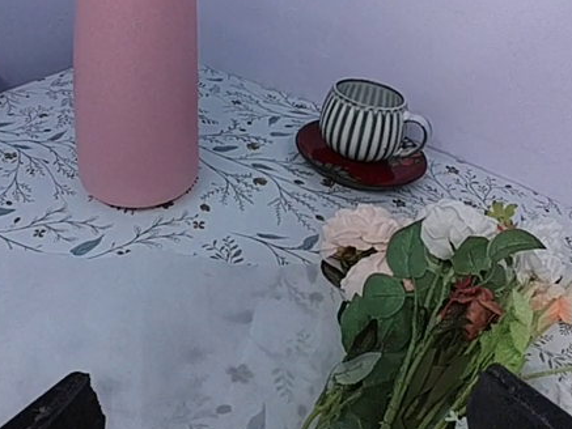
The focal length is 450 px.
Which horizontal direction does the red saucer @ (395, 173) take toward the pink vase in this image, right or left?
left
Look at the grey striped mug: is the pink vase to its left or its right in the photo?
left
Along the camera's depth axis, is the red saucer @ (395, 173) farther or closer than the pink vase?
farther
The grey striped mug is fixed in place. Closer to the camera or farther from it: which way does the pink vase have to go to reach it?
farther
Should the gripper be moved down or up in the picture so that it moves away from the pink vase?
down
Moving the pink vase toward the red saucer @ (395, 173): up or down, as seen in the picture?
down
